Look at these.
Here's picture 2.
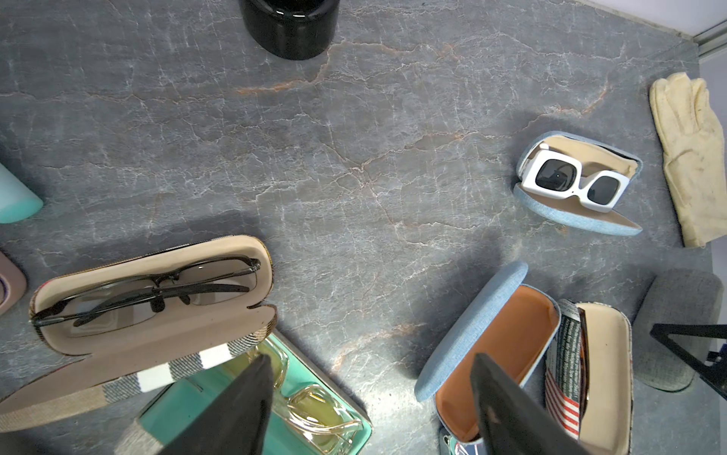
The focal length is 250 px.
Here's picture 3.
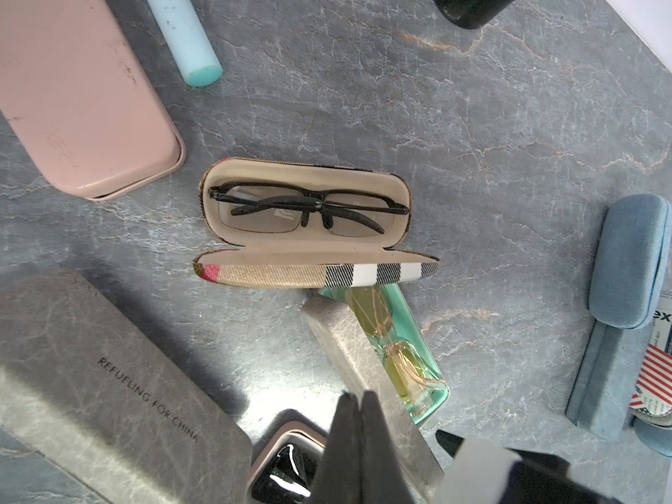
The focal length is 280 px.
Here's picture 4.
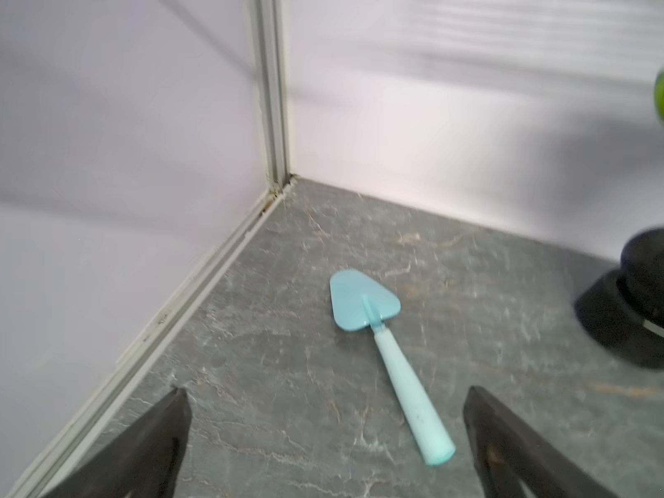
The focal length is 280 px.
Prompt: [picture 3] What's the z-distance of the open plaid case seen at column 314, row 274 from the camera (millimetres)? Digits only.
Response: 161

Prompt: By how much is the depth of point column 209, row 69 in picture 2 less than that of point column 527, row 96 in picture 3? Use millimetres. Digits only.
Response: 73

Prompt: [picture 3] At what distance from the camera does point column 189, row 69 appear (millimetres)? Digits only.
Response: 183

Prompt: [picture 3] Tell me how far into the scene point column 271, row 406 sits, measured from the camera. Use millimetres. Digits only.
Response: 234

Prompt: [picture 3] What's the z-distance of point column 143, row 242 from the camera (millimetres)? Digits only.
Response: 199

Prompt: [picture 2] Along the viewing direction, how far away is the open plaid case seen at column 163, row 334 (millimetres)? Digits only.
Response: 197

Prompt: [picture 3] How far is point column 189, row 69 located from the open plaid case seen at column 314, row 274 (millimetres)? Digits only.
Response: 147

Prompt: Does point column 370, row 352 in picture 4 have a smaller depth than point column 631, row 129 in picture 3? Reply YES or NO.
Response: YES

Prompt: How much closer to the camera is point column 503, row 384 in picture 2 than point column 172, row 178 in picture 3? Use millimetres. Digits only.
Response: 125

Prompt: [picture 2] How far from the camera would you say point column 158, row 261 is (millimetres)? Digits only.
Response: 198

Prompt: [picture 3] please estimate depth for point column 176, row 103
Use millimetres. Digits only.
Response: 201

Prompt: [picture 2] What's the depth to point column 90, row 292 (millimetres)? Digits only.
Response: 190

